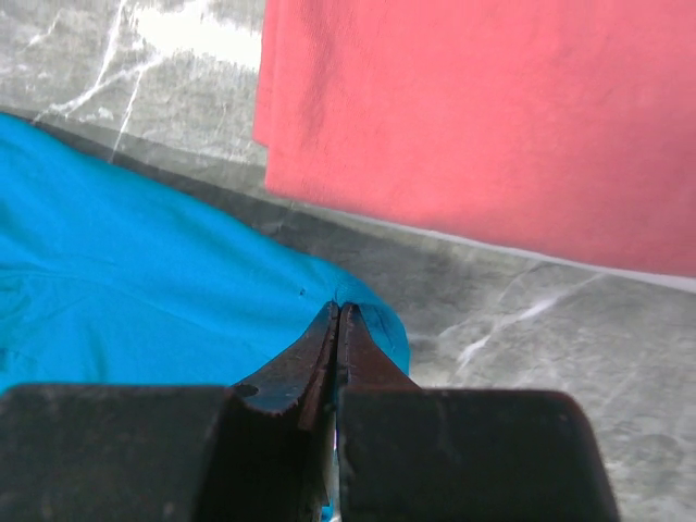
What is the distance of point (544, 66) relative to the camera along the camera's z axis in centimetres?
13.2

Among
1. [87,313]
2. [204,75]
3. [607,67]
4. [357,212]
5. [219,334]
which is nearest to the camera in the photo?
[607,67]

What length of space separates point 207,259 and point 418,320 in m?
0.12

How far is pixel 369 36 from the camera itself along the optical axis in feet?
0.47

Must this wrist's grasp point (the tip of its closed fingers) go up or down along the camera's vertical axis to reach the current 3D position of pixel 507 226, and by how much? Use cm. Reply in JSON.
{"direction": "up", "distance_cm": 3.0}

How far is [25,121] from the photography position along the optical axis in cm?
23.4

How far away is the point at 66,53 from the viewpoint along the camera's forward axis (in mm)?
217

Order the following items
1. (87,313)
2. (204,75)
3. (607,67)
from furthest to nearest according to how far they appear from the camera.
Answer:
(87,313)
(204,75)
(607,67)

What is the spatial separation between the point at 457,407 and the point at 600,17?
14.1 centimetres

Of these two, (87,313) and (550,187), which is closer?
(550,187)

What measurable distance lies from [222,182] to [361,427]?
208 mm

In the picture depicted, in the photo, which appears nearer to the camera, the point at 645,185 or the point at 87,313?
the point at 645,185

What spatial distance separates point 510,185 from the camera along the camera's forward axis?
143 millimetres

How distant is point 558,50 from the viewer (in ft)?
0.43

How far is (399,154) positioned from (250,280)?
112 millimetres

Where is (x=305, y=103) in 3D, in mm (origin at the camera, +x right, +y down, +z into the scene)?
(-18, -54, 150)

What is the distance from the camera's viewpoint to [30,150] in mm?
231

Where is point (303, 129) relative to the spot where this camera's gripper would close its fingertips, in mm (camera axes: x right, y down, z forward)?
(-13, -64, 3)

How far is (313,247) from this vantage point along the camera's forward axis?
0.22 m

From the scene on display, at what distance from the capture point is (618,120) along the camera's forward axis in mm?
132

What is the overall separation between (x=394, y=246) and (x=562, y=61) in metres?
0.11

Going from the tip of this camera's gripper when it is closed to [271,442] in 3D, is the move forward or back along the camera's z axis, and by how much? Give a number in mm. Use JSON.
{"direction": "back", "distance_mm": 101}

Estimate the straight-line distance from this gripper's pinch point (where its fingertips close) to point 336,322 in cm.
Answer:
2.7

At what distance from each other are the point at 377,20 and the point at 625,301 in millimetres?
165

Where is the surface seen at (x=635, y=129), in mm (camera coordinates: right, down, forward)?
(87, -40, 131)

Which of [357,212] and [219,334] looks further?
[219,334]

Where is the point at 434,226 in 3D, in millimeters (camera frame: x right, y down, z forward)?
(29, -12, 159)
